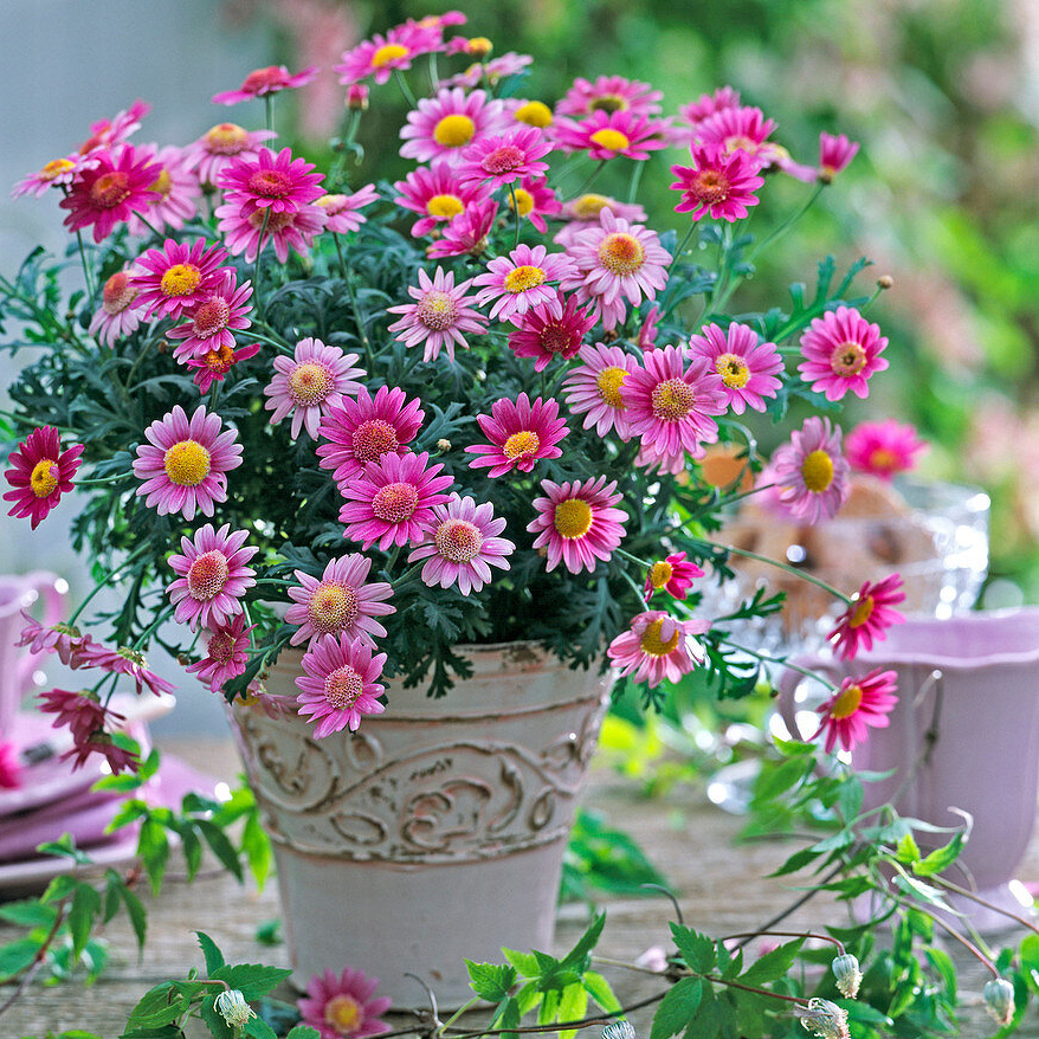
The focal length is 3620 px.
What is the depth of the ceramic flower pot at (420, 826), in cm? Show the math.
Edge pixels: (231, 716), (604, 716)
Actual span ≈ 10.7 cm
Span in the image = 604 - 231 = 373 px
Distance from the camera = focal length × actual span / span in the image = 3620 × 10.7 / 373 = 103.8 cm
